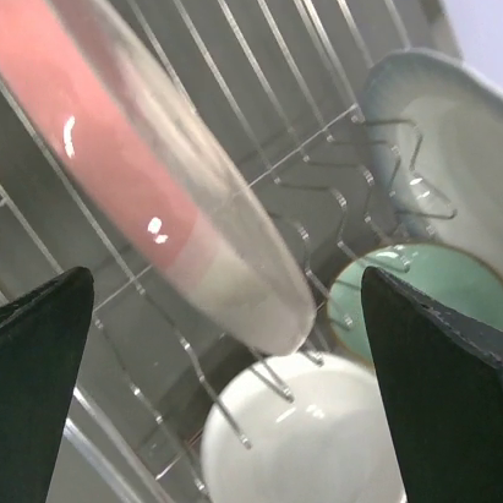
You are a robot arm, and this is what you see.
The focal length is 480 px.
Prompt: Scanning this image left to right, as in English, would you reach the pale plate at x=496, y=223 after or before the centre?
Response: after

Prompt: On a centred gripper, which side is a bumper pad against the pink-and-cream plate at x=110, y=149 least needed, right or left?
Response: right

